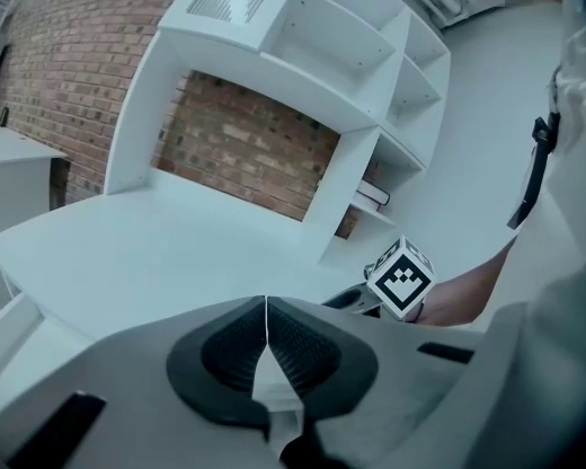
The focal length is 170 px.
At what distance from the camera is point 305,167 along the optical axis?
74.6cm

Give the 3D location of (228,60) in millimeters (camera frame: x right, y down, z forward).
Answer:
(-174, -515, 327)

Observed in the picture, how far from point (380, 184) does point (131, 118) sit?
993 mm

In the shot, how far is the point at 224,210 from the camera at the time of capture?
65.0 centimetres

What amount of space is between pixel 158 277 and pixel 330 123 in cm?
73.5

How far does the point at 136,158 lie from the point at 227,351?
66.4 centimetres

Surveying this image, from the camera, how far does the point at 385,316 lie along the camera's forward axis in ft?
0.677

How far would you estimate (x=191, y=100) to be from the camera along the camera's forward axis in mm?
492

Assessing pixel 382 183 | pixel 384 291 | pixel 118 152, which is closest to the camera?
pixel 384 291

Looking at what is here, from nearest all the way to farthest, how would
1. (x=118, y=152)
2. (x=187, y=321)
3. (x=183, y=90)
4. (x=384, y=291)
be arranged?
(x=187, y=321) → (x=384, y=291) → (x=118, y=152) → (x=183, y=90)

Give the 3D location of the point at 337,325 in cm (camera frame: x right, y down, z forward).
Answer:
(2.1, 4.1, 7.4)

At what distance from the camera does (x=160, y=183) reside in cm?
53.3

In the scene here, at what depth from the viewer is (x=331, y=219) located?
574 mm

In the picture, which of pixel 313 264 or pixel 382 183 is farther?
pixel 382 183

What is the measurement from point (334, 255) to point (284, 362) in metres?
0.695

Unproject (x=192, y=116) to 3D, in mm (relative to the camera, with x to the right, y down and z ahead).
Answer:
(-405, -484, 522)

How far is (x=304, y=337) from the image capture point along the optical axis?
76mm

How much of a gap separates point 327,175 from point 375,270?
1.762ft

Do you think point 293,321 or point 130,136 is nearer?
point 293,321

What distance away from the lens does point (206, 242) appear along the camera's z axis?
1.343ft

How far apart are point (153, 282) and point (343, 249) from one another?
0.781 metres

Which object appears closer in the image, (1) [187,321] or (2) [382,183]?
(1) [187,321]

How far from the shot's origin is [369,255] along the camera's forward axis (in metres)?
0.727
